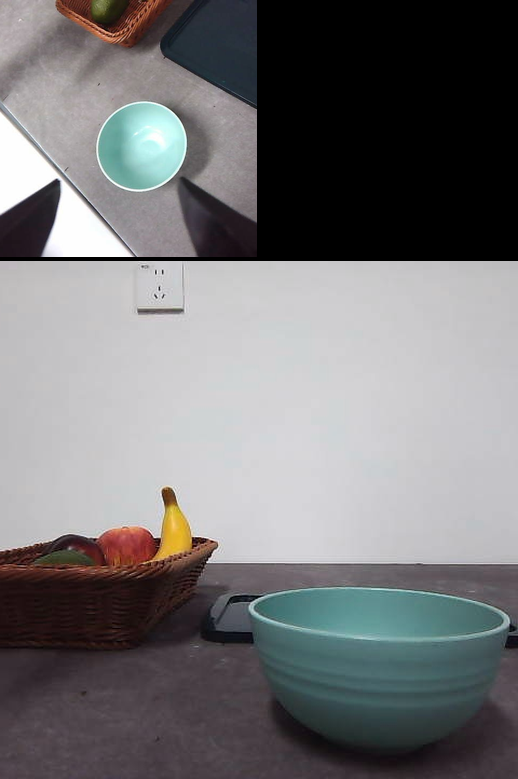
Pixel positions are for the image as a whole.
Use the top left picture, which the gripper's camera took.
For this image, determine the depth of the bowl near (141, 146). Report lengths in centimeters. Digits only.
36.6

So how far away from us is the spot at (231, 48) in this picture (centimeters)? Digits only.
37.4

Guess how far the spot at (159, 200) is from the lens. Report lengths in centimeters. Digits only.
33.7

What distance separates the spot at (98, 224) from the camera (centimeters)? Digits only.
35.0

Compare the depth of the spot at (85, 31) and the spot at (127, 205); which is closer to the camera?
spot at (127, 205)

